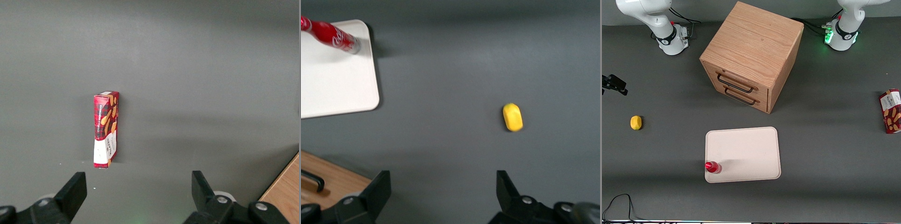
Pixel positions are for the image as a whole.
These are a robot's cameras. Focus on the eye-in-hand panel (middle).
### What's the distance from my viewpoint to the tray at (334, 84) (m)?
Around 0.550 meters

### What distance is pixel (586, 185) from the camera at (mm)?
Around 557 millimeters

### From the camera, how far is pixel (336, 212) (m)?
Around 0.091 meters

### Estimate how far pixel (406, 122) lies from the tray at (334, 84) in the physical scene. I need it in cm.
Around 25.5 centimeters

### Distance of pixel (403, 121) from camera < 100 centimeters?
Yes

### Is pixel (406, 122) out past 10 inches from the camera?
Yes

